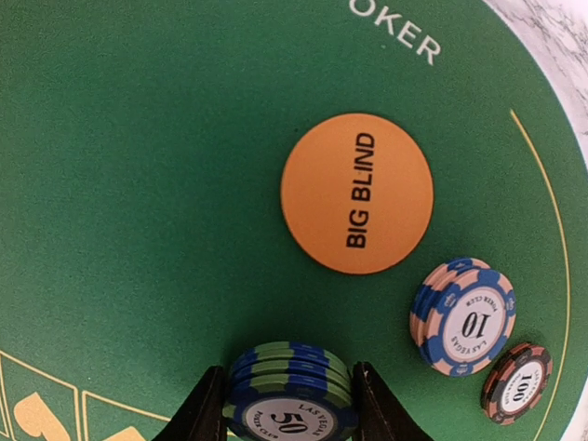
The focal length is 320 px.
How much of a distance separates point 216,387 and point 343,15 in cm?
12.5

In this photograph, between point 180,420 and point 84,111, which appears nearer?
point 180,420

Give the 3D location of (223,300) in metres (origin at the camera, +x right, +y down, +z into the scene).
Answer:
(-0.021, 0.024, 0.095)

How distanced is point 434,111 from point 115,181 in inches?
4.25

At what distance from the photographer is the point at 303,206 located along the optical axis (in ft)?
0.309

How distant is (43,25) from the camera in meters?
0.082

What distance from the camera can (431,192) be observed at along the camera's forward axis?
3.86 inches

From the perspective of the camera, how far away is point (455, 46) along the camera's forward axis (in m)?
0.100

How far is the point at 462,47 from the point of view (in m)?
0.100

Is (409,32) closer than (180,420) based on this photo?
No

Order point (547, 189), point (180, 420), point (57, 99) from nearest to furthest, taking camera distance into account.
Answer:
point (180, 420), point (57, 99), point (547, 189)

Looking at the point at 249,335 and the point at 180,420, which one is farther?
the point at 249,335

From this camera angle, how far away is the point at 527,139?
0.105 meters

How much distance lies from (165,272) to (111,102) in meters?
0.058

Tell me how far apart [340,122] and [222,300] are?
65 millimetres

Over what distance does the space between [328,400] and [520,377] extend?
9.6 centimetres

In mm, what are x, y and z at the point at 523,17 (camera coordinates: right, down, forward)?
(113, -98, 106)

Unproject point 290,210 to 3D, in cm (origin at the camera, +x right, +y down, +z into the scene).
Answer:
(-0.1, -0.3, 9.4)

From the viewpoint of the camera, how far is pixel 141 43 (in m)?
0.088

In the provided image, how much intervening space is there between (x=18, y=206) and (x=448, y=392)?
0.179 meters

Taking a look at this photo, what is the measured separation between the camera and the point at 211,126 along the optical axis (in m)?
0.092

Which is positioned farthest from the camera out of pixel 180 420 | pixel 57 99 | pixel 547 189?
pixel 547 189

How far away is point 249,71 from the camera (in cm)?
9.2
